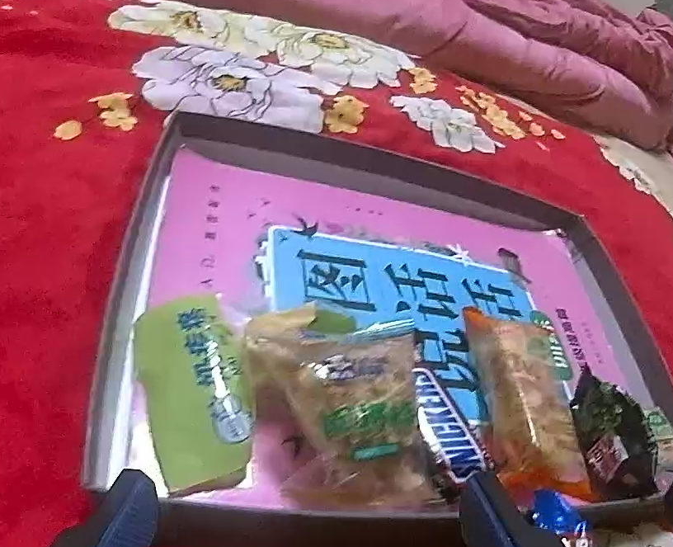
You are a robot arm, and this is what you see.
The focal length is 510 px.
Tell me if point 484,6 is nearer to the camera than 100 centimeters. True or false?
True
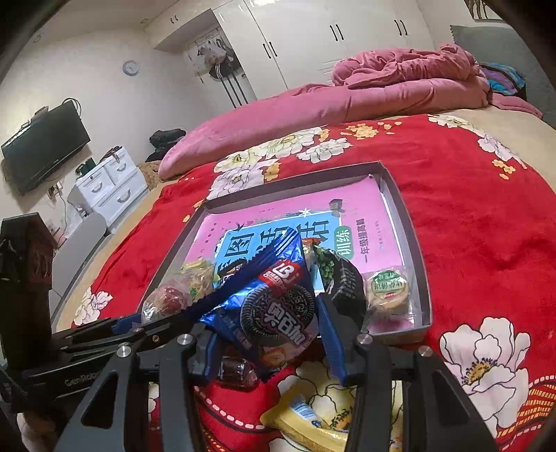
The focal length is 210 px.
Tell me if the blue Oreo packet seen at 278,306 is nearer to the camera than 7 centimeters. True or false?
False
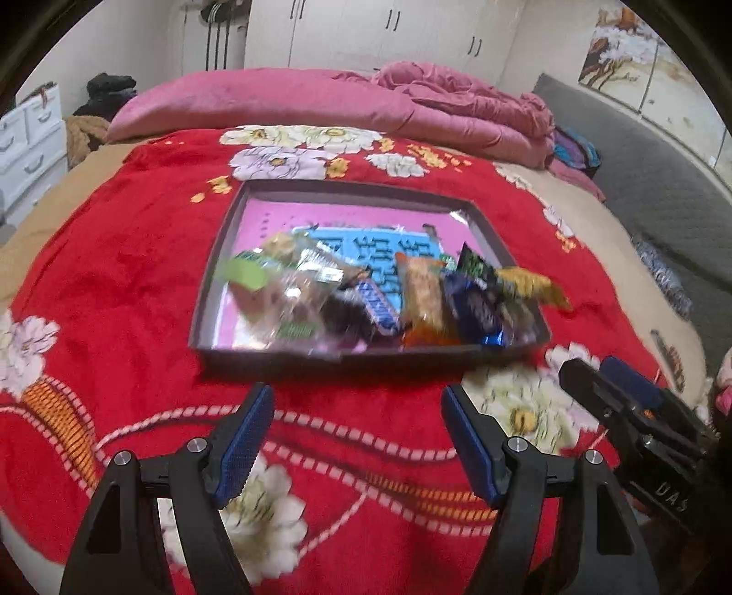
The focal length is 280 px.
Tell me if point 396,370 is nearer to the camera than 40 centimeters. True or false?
True
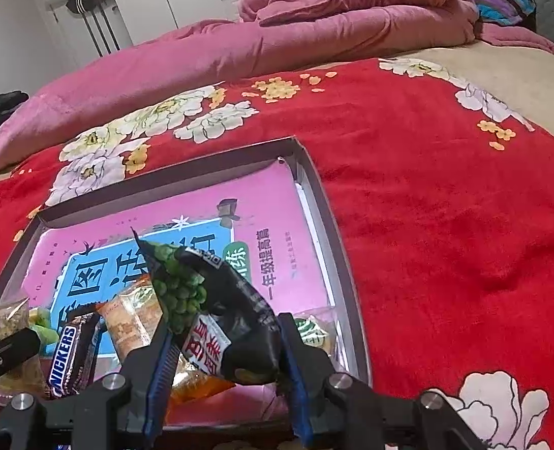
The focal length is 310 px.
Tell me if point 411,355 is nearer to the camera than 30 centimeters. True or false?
True
